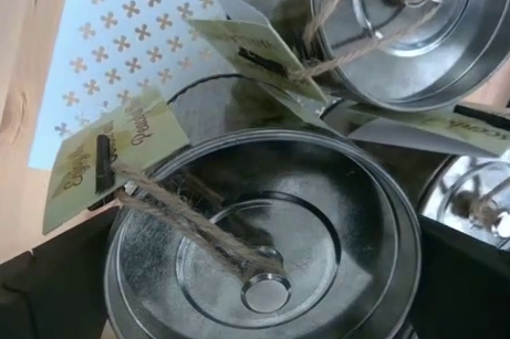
Query: you're the gripper. is the lidded tin at pixel (x=256, y=256) less than 53 millimeters from your fingertips?
Result: Yes
